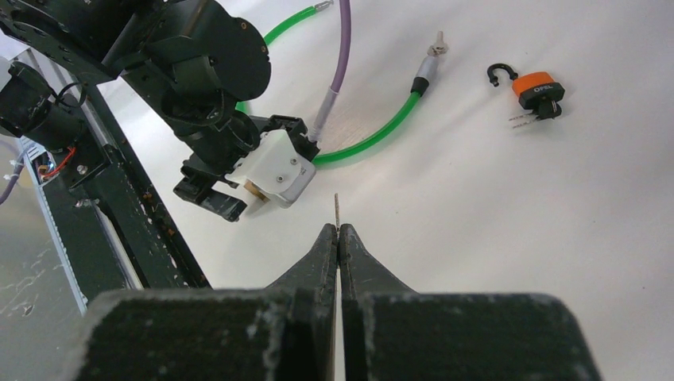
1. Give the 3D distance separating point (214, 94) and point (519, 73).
About 0.389 meters, straight-line.
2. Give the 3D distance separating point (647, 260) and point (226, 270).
About 0.448 meters, straight-line.
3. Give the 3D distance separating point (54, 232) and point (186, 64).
About 0.413 meters, straight-line.
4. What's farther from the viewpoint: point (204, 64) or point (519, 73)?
I'd go with point (519, 73).
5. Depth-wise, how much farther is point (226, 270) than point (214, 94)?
0.165 meters behind.
